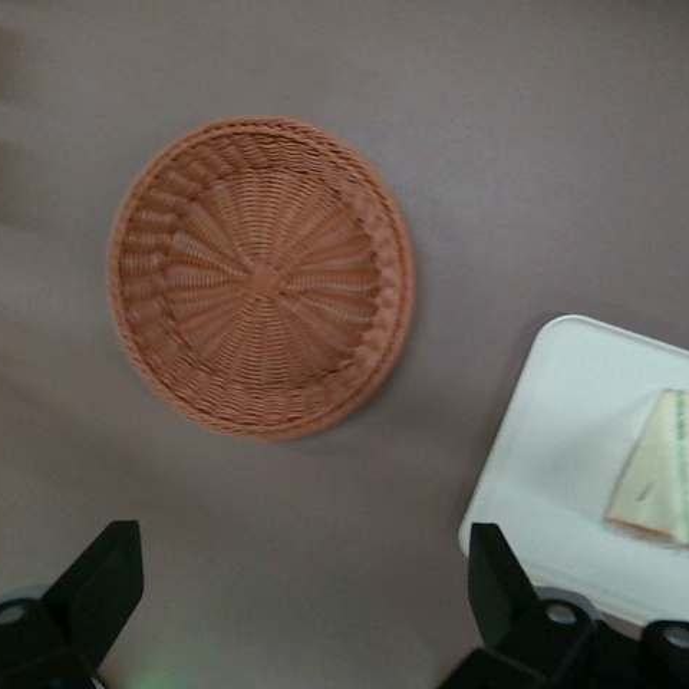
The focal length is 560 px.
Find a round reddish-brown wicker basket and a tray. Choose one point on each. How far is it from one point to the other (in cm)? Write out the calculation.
Round reddish-brown wicker basket: at (263, 264), depth ≈ 54.6 cm
Tray: at (594, 376), depth ≈ 51.9 cm
Gap across the image ≈ 33.2 cm
Depth gap = 54.6 − 51.9 = 2.7 cm
Straight-line distance = √(gap across the image² + depth gap²) = √(33.2² + 2.7²) = 33.3 cm
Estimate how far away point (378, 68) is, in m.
0.514
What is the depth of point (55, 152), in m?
0.578
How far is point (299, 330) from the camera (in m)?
0.550
